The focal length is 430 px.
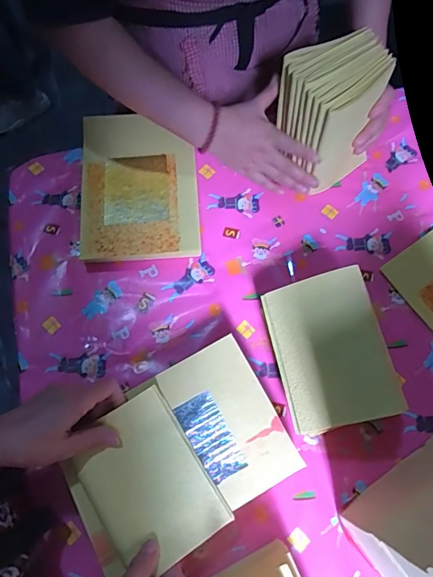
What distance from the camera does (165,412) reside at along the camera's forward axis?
463 millimetres

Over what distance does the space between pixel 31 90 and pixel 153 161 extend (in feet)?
3.928

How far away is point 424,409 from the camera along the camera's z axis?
52.9 centimetres

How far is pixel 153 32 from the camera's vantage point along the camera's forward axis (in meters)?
0.598

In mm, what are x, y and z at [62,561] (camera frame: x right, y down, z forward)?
(-170, 302, 474)

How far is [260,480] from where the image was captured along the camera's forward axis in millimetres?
451

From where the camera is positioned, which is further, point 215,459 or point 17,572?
point 215,459

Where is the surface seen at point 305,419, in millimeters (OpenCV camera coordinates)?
(96, 140, 459)

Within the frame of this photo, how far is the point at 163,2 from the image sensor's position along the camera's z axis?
0.539 metres

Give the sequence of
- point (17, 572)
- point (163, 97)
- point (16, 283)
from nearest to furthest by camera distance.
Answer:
1. point (17, 572)
2. point (163, 97)
3. point (16, 283)

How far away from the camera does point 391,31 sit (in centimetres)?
62.9

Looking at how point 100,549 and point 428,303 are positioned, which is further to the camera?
point 428,303

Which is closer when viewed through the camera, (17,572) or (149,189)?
(17,572)

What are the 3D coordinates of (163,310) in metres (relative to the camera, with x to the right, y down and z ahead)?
(-0.071, 0.030, 0.572)

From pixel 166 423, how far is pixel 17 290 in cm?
28.8

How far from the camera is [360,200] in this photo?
0.622 metres

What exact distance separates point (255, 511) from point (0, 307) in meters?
1.217

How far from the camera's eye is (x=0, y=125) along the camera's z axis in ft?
5.115

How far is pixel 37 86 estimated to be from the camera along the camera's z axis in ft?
5.016

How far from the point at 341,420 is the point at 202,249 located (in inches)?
11.42

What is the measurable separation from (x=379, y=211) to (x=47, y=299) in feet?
1.577

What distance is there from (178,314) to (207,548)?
27.5 cm

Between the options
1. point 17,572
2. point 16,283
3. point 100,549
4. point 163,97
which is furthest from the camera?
point 16,283
